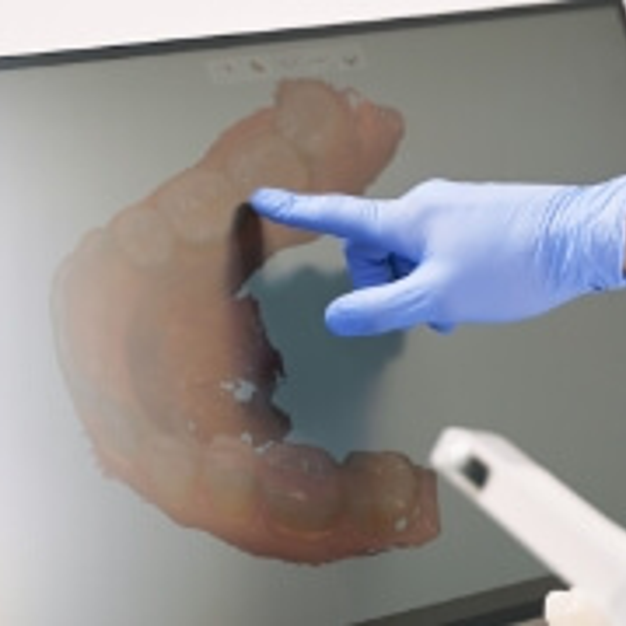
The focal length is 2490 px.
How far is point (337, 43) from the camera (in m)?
1.323
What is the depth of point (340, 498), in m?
1.258
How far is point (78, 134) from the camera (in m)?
1.243
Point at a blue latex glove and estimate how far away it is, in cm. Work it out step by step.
Position in the image: (466, 250)
Edges: (264, 215), (624, 243)
Size in the image = √((624 − 264)² + (243 − 215)²) = 361 px
Actual size ≈ 19.0 cm
Distance = focal length × actual size ÷ size in the image = 2490 × 19.0 ÷ 361 = 131.1 cm
